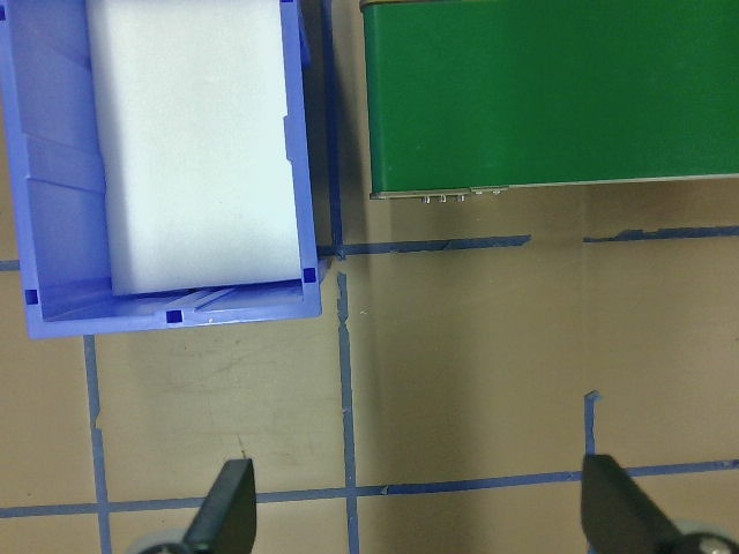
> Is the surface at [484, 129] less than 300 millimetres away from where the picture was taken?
no
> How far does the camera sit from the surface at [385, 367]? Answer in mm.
Roughly 521 millimetres.
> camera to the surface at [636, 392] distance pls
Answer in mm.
Maybe 532 millimetres.
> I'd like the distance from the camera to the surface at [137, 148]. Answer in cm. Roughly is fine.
Maybe 47 centimetres.
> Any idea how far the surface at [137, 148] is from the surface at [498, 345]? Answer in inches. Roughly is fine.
Best guess: 15 inches.
